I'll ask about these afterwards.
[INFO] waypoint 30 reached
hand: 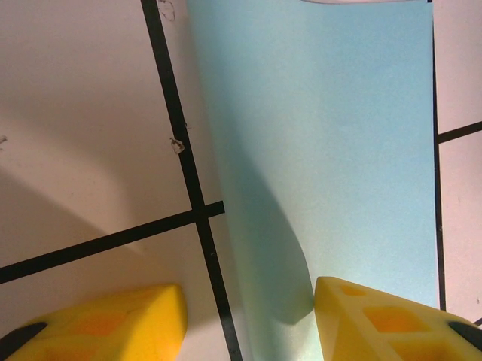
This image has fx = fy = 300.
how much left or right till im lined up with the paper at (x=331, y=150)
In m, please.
Right by 0.030 metres

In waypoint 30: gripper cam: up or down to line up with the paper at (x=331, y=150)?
Up

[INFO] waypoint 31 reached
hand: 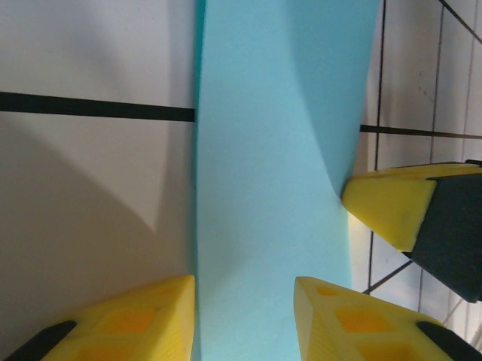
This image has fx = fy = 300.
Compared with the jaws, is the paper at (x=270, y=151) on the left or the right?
Right

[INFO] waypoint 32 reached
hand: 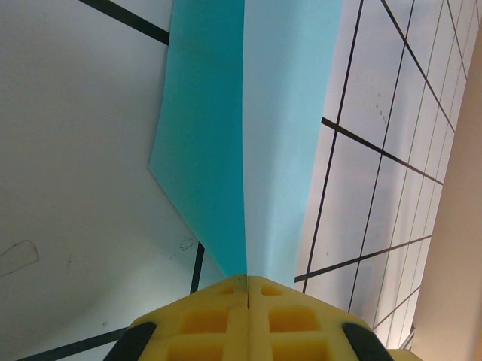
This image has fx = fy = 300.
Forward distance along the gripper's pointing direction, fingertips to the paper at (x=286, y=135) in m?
Roughly 0.075 metres

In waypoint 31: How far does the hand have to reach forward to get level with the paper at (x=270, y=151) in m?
Roughly 0.040 metres

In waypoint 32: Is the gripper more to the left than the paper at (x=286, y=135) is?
Yes

